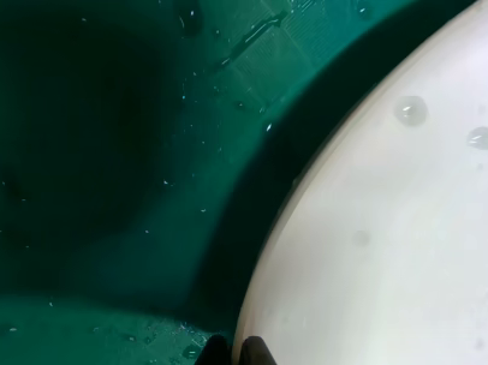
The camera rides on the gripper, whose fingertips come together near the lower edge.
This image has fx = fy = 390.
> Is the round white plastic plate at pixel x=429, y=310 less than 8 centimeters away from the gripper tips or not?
yep
